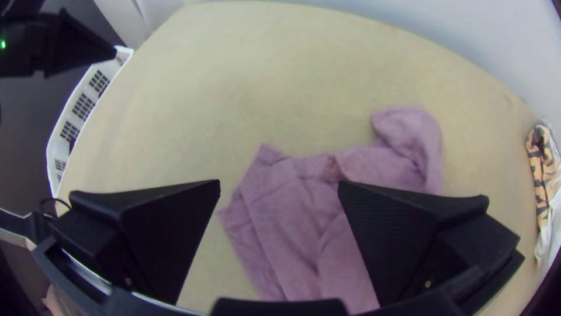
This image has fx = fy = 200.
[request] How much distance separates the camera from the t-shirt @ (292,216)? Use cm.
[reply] 19.4 centimetres.
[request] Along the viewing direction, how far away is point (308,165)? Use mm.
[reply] 214 millimetres.
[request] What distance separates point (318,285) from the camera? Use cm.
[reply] 15.6 centimetres.
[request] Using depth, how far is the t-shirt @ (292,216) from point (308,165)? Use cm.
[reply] 5.8 centimetres.
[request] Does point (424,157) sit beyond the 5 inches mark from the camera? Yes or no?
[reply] Yes.
